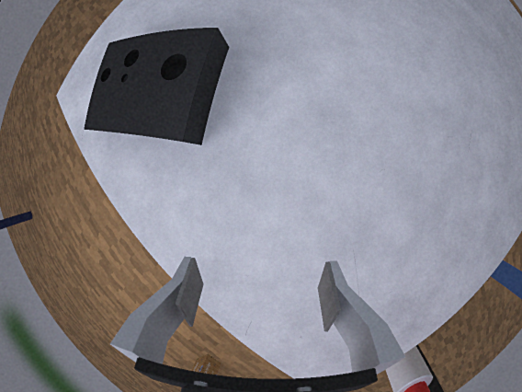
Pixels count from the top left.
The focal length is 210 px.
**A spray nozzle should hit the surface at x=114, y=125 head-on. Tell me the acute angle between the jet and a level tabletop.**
90 deg

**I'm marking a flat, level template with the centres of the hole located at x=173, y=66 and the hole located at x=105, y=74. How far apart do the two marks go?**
10.7 centimeters

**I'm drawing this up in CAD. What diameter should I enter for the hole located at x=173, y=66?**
3.0 centimeters

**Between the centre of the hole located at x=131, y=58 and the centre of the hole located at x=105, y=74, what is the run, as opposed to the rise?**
4.4 centimeters

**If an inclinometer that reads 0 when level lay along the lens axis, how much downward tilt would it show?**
79 deg

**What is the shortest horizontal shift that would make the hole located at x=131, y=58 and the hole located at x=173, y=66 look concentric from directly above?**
6.8 centimeters

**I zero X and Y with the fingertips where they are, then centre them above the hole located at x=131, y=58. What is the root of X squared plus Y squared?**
24.6 centimeters

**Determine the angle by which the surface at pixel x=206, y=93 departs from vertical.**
0 deg

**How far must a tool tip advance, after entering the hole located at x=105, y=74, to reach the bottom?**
1.2 centimeters

